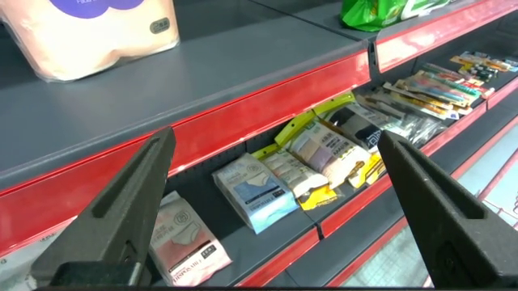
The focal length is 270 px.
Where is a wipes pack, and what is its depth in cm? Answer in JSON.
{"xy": [260, 196], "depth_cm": 62.5}
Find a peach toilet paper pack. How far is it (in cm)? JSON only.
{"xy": [76, 35], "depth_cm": 25.7}
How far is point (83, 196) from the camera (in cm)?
21.3
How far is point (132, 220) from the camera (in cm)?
8.7
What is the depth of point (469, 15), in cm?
43.6
